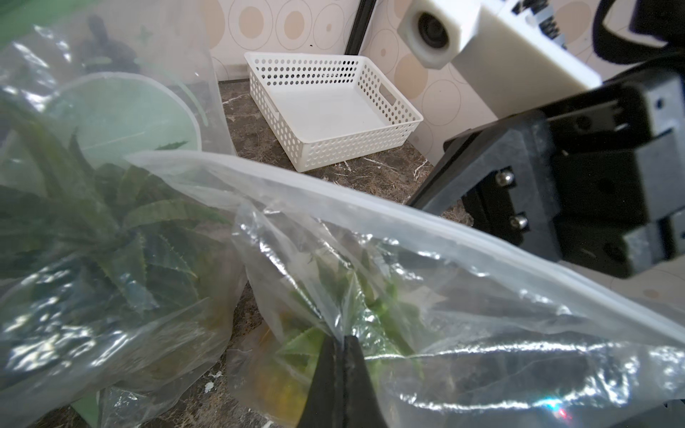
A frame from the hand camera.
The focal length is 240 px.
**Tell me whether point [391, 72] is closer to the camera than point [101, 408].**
nope

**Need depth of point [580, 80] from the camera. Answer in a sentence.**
From the viewpoint of this photo, point [580, 80] is 9.6 centimetres away.

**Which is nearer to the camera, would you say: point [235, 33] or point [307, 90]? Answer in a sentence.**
Looking at point [235, 33] and point [307, 90], what sits nearer the lens is point [235, 33].

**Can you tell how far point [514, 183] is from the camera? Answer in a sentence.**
The z-distance from the camera to point [514, 183] is 10.7 centimetres.

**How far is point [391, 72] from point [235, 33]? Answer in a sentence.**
Going straight from point [391, 72] to point [235, 33] covers 41.8 centimetres.

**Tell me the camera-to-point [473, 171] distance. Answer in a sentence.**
Point [473, 171] appears at a camera distance of 10.7 centimetres.

